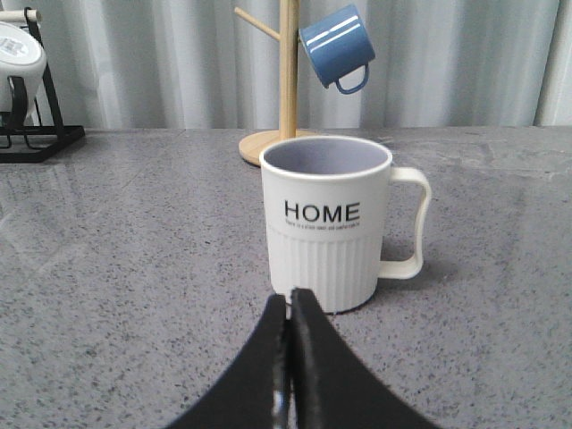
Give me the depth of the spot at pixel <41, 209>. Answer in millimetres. It's about 433 mm away.
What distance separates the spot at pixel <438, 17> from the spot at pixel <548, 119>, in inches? Roughly 9.1 in.
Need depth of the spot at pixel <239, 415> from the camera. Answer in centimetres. It's roughly 6.4 cm from the lens.
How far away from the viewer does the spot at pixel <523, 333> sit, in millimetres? Somewhere near 256 mm.
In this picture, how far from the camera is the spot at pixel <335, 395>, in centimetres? Somewhere near 6.9 cm.
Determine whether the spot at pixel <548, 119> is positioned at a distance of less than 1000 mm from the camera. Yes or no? Yes
